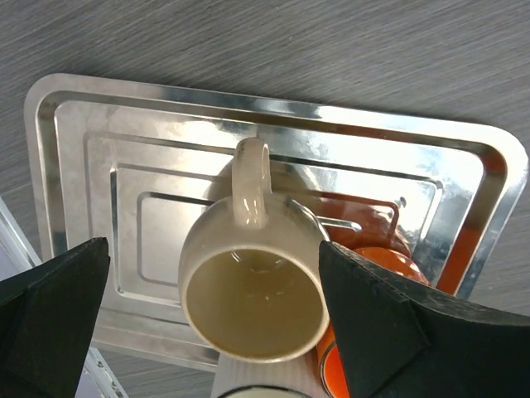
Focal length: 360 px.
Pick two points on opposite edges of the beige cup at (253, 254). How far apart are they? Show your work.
Actual size ≈ 13.6 cm
Edges: (253, 138), (253, 361)
Apparent size = 361 − 138 = 223 px
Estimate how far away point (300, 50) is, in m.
0.229
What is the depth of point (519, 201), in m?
0.246
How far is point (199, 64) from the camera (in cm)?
24.2
